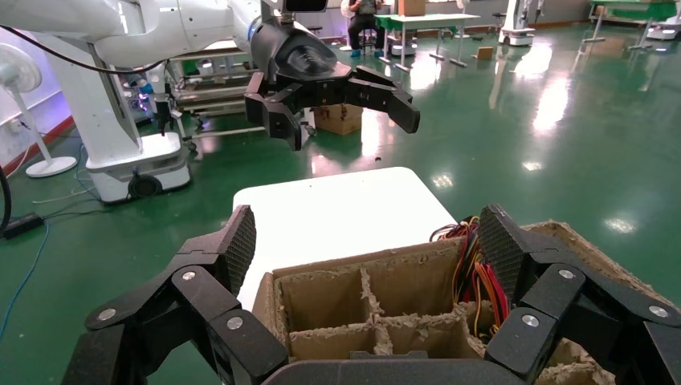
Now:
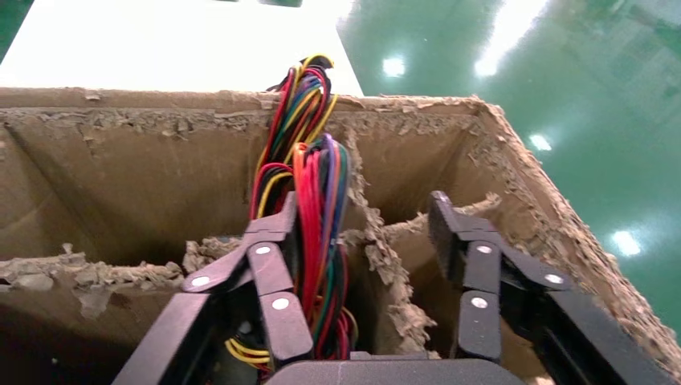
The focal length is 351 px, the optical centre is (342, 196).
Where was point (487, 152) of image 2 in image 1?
[567, 247]
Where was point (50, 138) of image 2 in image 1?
[376, 272]
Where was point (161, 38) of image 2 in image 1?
[311, 207]
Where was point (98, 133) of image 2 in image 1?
[392, 267]
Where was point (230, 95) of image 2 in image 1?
[442, 241]
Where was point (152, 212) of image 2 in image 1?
[400, 305]
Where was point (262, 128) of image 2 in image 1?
[456, 254]
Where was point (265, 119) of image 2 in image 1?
[457, 249]
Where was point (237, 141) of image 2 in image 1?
[445, 262]
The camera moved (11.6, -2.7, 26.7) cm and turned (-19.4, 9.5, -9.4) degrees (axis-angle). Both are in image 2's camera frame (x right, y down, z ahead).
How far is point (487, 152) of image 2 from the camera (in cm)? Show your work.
Match in image 1: (567, 247)
Lens distortion: small
With the camera's turn undone = (567, 247) rotated by (19.4, -9.5, 9.4) degrees = (490, 157)
Disparity in y = 157 - 152 = 5 px, too small to triangulate
Depth by eye: about 22.1 cm
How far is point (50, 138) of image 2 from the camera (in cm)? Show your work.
Match in image 1: (376, 272)
Lens distortion: small
With the camera's turn undone = (376, 272) rotated by (19.4, -9.5, 9.4) degrees = (314, 152)
Disparity in x = 314 - 50 = 264 px
Pixels from centre = 314 - 342 = -28 px
Depth = (focal length * move right - pixels from centre * move ahead) / disparity = (351 * 11.6 - (-28) * 26.7) / 264 = (4071.6 - (-747.6)) / 264 = 4819.2 / 264 = 18.3 cm
